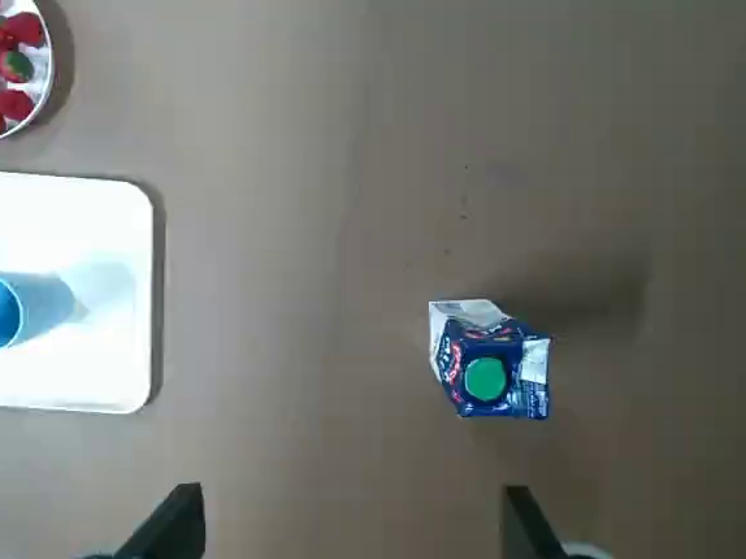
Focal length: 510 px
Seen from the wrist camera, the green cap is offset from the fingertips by 0.089 m to the right.
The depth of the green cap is 0.405 m.
